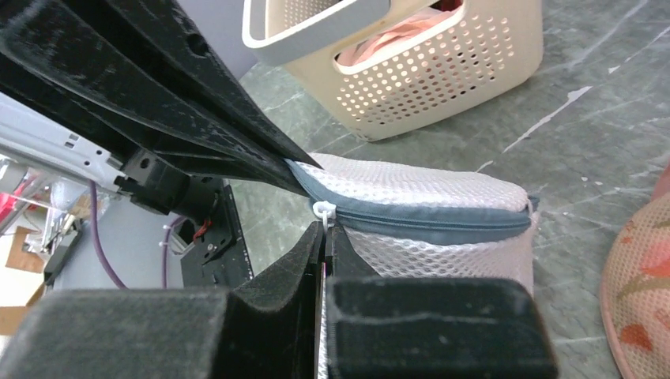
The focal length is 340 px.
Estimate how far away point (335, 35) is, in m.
0.275
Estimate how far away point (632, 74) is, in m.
0.313
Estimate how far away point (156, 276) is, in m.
0.564
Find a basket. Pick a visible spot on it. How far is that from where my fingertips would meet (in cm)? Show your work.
Where the fingertips would meet: pixel (327, 231), depth: about 14.9 cm
Basket: pixel (473, 57), depth: about 31.7 cm
Ahead = object depth - fingertip depth = 31.7 - 14.9 = 16.8 cm
Right of the fingertips: about 12.9 cm
Down from the fingertips: about -14.0 cm
Total distance = sqrt(ahead^2 + right^2 + down^2) = sqrt(16.8^2 + 12.9^2 + (-14.0)^2) = 25.4 cm
